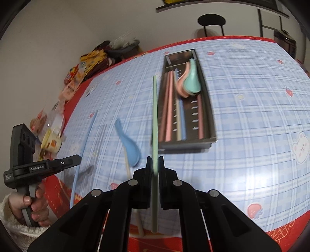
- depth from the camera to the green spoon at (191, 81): 9 inches
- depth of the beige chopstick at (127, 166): 9 inches
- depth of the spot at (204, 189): 6 inches
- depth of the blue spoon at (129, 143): 10 inches
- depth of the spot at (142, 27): 34 inches
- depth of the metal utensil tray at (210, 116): 6 inches
